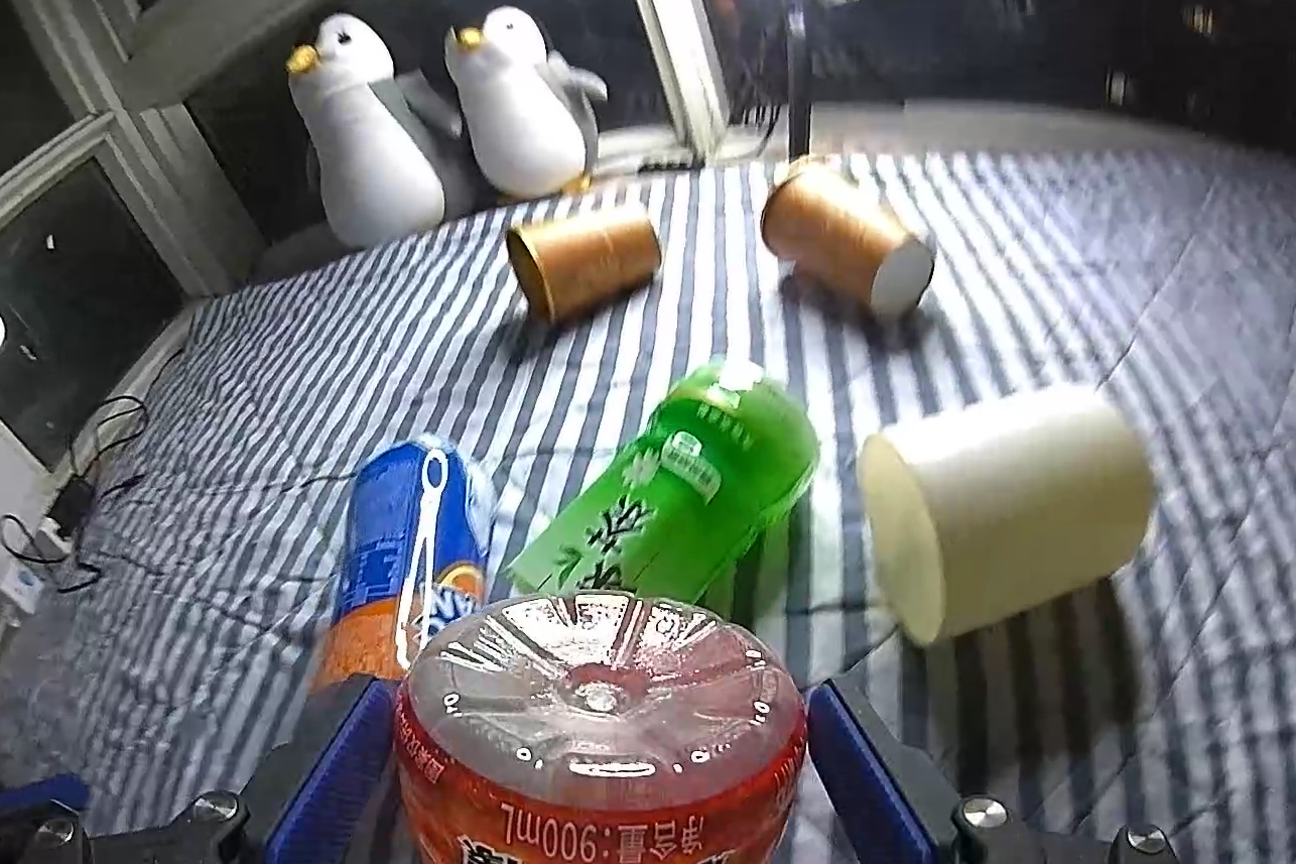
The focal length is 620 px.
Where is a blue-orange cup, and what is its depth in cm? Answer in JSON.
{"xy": [407, 560], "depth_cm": 22.6}
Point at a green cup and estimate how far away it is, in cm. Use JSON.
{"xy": [675, 490], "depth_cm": 21.0}
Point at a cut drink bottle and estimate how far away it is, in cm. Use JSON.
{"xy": [595, 824], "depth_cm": 8.9}
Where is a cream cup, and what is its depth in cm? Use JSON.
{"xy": [998, 521], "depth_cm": 15.7}
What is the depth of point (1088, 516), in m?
0.154
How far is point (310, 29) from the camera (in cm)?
44.4
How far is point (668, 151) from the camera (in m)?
0.578
